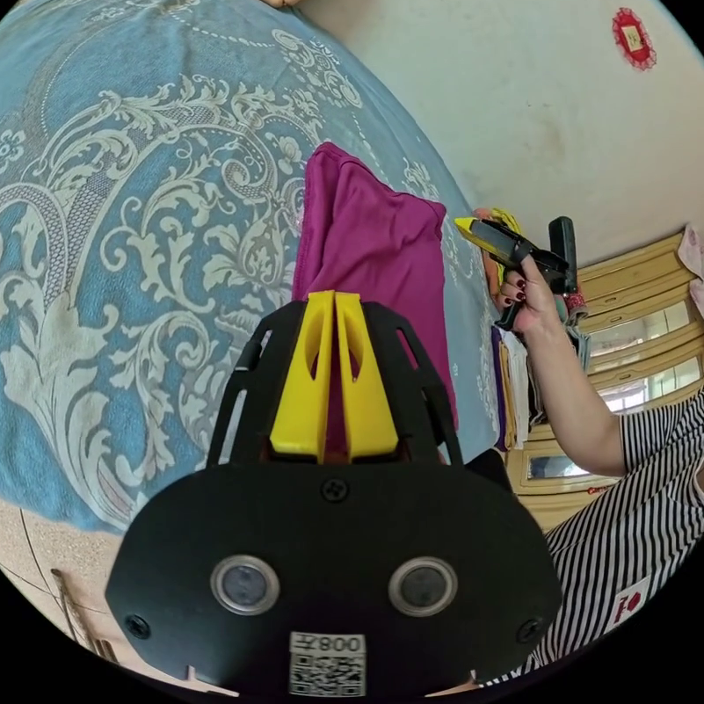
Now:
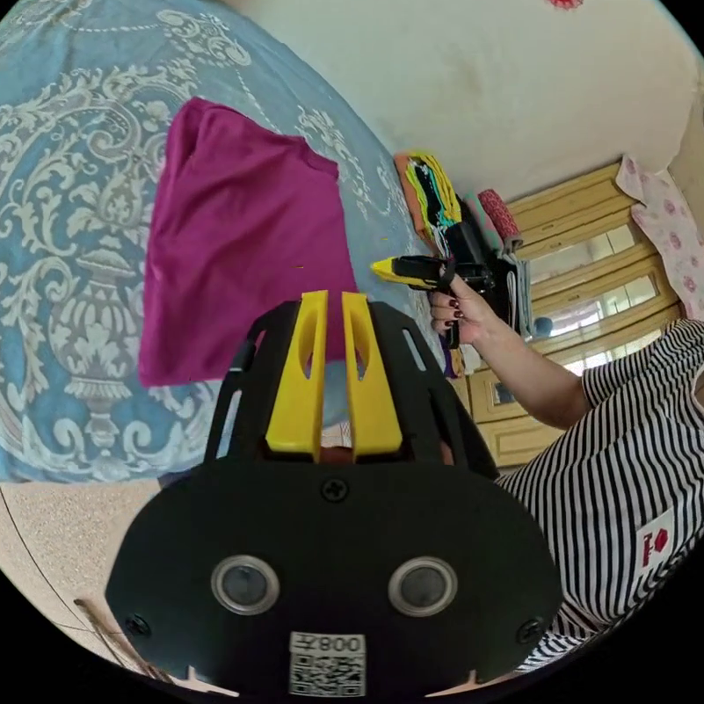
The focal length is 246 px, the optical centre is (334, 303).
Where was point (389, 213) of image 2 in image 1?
[472, 276]
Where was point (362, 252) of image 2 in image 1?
[454, 324]
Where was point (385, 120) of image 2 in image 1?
[471, 176]
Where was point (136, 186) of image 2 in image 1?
[277, 239]
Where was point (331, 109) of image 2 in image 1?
[427, 161]
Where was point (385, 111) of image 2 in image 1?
[473, 166]
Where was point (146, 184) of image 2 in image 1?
[286, 237]
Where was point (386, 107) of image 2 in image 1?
[474, 163]
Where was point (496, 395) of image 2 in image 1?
[529, 468]
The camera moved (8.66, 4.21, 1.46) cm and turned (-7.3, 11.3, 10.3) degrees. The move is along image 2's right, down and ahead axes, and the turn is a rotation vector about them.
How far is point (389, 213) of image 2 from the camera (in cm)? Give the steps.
Same point in image 1: (472, 276)
Lens distortion: too large to triangulate
Depth: about 74.8 cm
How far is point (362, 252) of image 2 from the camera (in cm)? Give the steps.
Same point in image 1: (454, 324)
Lens distortion: too large to triangulate
Depth: about 50.7 cm
